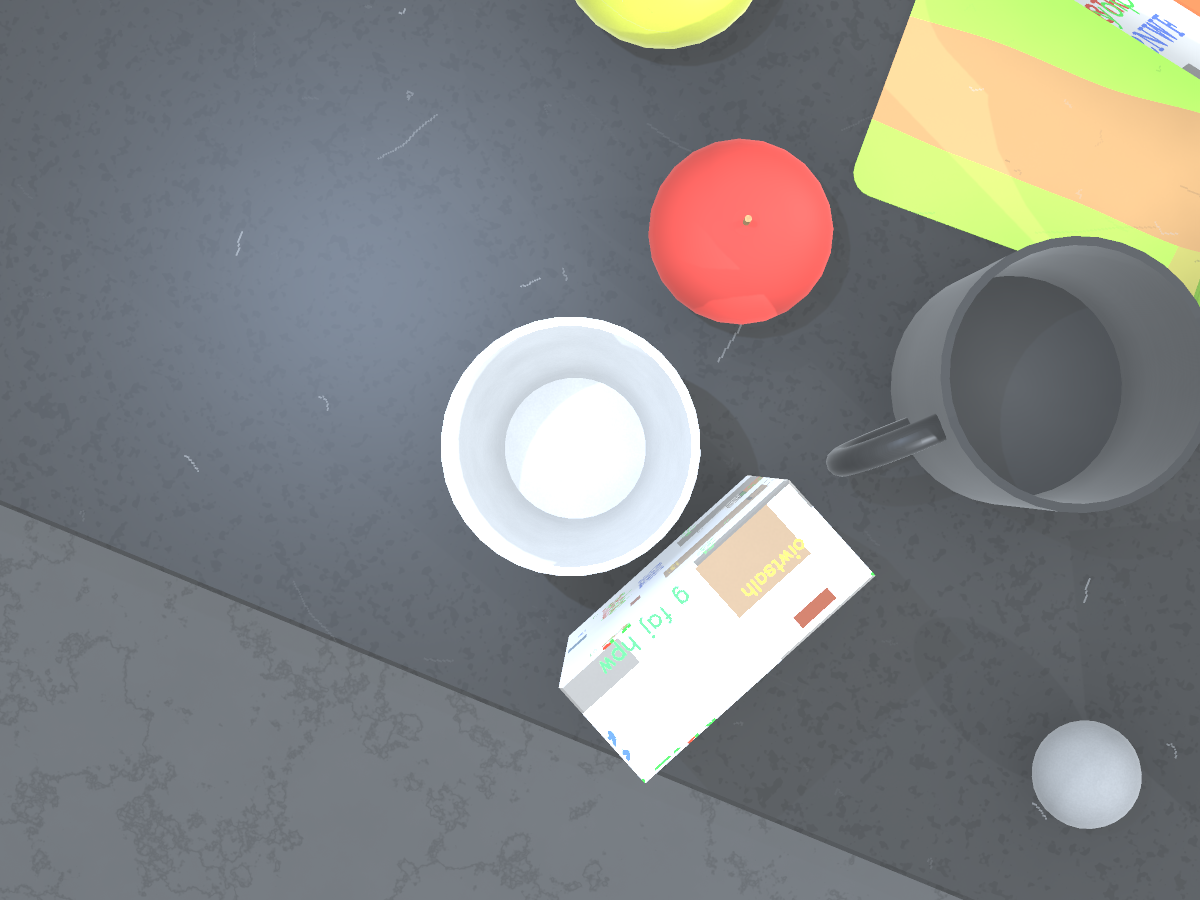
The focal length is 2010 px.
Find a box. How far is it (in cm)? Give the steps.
Pixel: (708, 620)
Edge pixels: (591, 723), (821, 516)
Size in pixels = sqrt((821 - 591)^2 + (723 - 516)^2) = 309 px
True size ≈ 9.2 cm
Depth = focal length * true size / size in pixels = 2010 * 9.2 / 309 = 59.8 cm
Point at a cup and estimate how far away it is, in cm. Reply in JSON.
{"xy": [570, 446], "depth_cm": 76.4}
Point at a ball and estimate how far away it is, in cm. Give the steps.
Pixel: (1086, 774)
Edge pixels: (1032, 774), (1141, 774)
Size in pixels = 1141 - 1032 = 109 px
True size ≈ 3.9 cm
Depth = focal length * true size / size in pixels = 2010 * 3.9 / 109 = 71.9 cm
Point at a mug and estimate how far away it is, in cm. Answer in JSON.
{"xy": [1047, 381], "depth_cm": 76.4}
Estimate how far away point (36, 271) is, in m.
0.77
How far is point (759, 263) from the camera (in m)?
0.71
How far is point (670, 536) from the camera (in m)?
0.77
